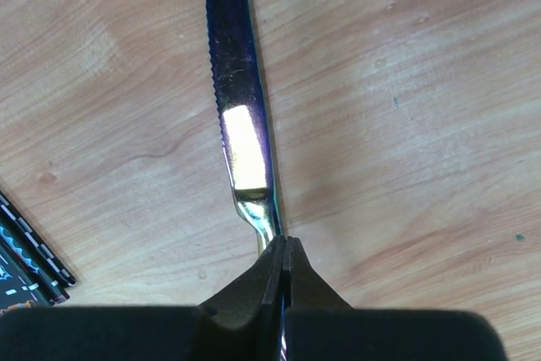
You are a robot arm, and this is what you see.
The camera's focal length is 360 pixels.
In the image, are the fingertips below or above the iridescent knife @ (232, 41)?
below

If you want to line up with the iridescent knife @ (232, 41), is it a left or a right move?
left

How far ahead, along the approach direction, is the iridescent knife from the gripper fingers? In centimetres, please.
4.7

